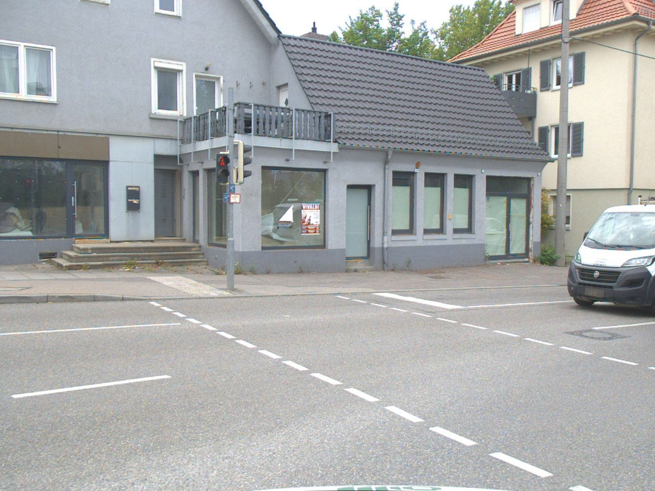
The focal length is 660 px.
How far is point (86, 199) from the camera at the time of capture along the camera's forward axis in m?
23.1

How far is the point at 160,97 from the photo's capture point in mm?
20676

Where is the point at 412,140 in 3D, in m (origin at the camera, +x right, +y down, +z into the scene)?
(2.63, -3.12, 20.45)

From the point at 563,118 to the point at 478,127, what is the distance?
10.5ft

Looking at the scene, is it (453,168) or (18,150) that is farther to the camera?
(453,168)

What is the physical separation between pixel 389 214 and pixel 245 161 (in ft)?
16.1

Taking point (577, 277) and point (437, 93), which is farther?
point (437, 93)

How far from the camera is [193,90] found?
21.0m

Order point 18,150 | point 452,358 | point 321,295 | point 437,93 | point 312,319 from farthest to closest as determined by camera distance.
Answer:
point 437,93 → point 18,150 → point 321,295 → point 312,319 → point 452,358

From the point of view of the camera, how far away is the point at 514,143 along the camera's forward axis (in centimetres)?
2350

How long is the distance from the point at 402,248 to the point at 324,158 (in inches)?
151

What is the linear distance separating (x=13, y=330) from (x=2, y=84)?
11.6 meters

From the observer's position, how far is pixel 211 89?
21589 mm

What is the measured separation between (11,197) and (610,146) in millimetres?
25051

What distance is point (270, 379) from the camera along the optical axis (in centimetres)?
689

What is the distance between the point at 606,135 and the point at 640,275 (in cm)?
1601

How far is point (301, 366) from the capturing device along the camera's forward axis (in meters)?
7.56

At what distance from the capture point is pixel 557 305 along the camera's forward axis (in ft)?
45.8

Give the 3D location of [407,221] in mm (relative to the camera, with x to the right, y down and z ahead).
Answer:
(2511, -718, 20747)

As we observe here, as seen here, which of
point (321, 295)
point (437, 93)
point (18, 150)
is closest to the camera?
point (321, 295)

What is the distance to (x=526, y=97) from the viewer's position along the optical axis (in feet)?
95.9

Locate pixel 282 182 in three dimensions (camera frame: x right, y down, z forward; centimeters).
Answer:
(-148, -199, 2193)

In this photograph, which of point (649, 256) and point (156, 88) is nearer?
point (649, 256)
